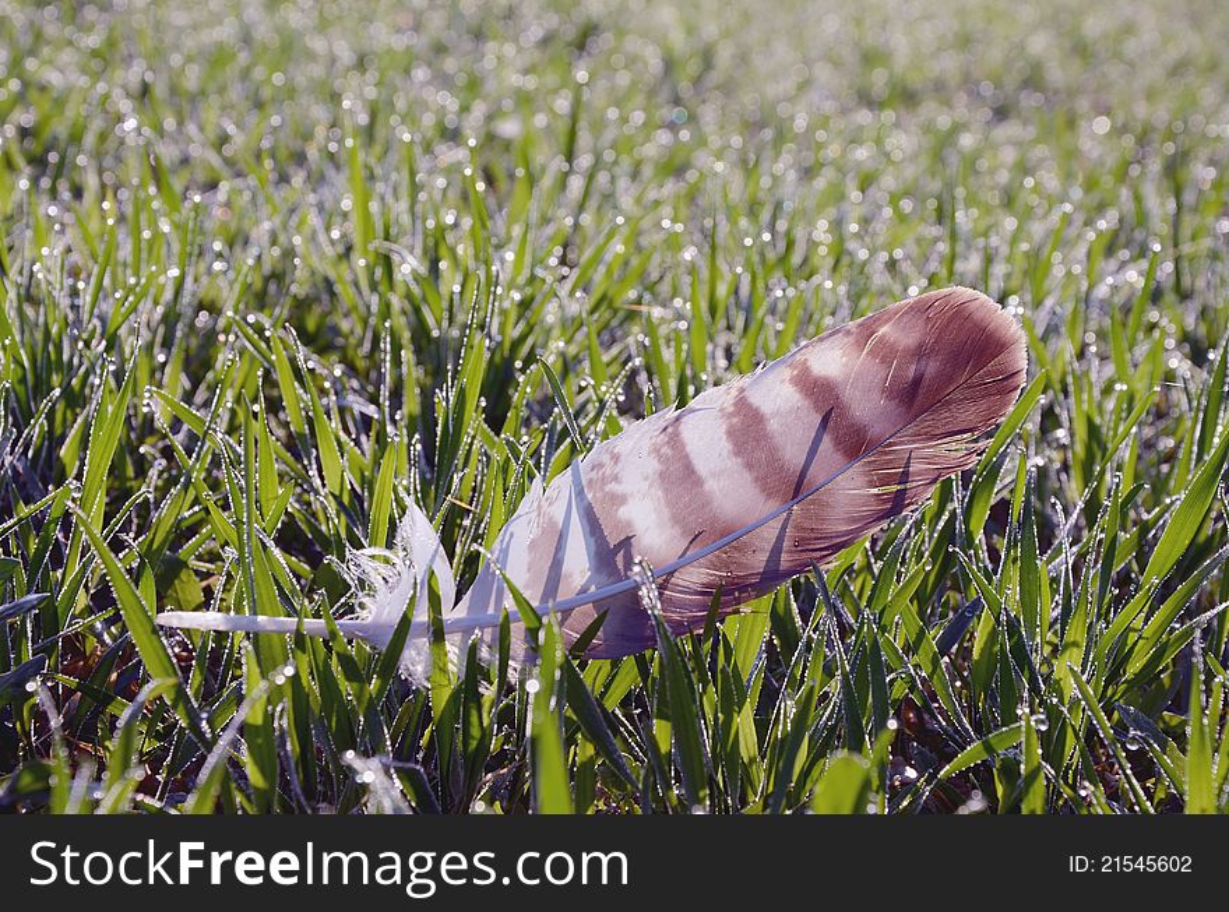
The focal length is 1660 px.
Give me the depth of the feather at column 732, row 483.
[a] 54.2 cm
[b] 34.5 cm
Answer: [b] 34.5 cm
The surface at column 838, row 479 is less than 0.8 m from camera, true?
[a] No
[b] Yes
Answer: [b] Yes
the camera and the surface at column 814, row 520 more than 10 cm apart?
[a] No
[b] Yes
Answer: [b] Yes
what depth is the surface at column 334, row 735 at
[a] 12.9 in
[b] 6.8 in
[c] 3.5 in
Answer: [a] 12.9 in
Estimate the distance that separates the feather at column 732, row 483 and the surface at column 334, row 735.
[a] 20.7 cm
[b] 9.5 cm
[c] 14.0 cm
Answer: [b] 9.5 cm
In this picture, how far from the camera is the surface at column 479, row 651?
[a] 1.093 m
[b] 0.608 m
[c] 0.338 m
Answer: [c] 0.338 m
